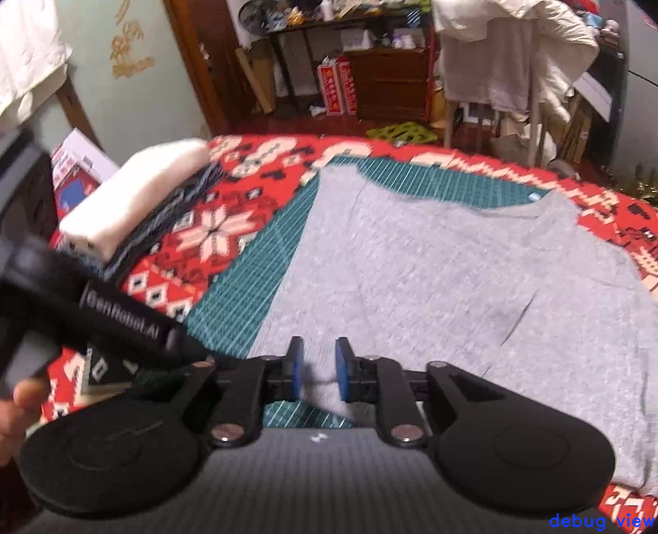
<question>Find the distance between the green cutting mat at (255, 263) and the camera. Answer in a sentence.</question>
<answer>The distance from the camera to the green cutting mat at (255, 263) is 27.9 cm.</answer>
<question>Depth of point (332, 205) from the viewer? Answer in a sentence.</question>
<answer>Looking through the camera, point (332, 205) is about 28.1 cm away.</answer>
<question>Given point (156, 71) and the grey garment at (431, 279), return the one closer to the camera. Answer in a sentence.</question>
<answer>Point (156, 71) and the grey garment at (431, 279) differ in depth, and the closer of them is the grey garment at (431, 279).</answer>
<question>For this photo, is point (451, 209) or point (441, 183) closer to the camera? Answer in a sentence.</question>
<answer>From the camera's viewpoint, the closer of point (451, 209) and point (441, 183) is point (451, 209).</answer>
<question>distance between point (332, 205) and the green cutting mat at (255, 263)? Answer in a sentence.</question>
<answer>The real-world distance between point (332, 205) and the green cutting mat at (255, 263) is approximately 9.0 cm.</answer>
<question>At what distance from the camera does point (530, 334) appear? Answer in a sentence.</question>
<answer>Seen from the camera, point (530, 334) lies at a depth of 16.4 cm.</answer>
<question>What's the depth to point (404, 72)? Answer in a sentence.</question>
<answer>The distance between the camera and point (404, 72) comes out to 144.4 cm.</answer>
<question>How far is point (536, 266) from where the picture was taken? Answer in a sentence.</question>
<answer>Looking through the camera, point (536, 266) is about 19.4 cm away.</answer>
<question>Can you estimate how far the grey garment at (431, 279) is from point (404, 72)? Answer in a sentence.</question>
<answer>distance from point (404, 72) to the grey garment at (431, 279) is roughly 173.2 cm</answer>
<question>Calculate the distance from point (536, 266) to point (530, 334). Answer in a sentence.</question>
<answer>The Euclidean distance from point (536, 266) to point (530, 334) measures 6.3 cm.</answer>
